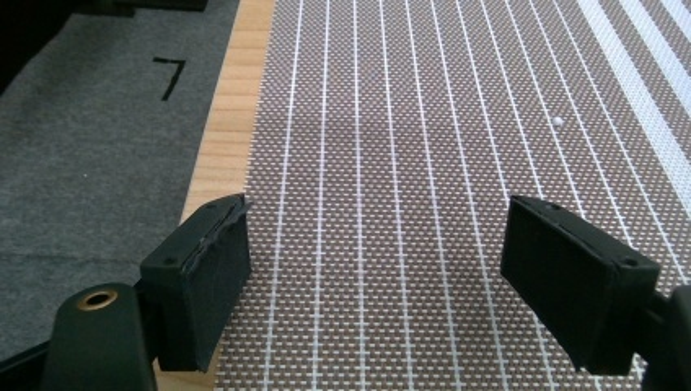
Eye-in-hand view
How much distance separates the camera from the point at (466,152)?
5.1 inches
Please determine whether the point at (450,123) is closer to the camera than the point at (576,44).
yes
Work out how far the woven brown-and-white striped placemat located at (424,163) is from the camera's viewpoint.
5.0 inches
